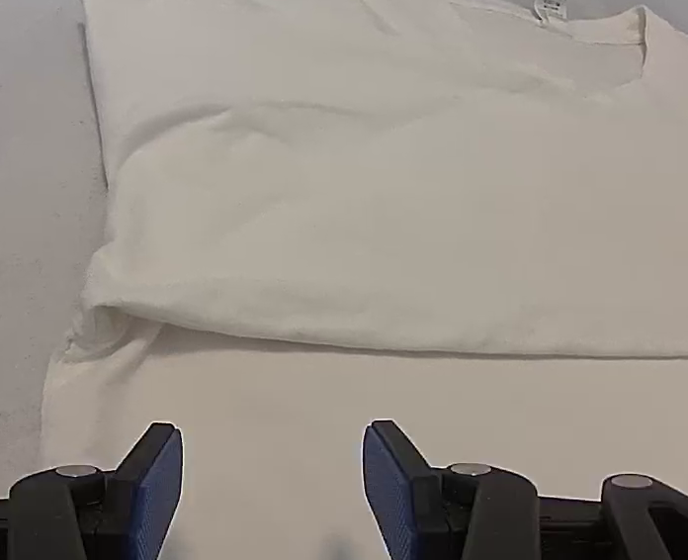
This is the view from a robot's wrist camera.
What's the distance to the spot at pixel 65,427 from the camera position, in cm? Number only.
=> 20.6
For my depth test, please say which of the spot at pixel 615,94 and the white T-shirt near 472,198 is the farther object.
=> spot at pixel 615,94
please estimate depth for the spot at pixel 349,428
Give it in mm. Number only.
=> 230
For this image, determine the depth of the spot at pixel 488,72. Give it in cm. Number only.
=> 37.8
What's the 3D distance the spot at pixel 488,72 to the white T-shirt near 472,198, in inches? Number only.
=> 4.5
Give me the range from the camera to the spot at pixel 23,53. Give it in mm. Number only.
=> 312
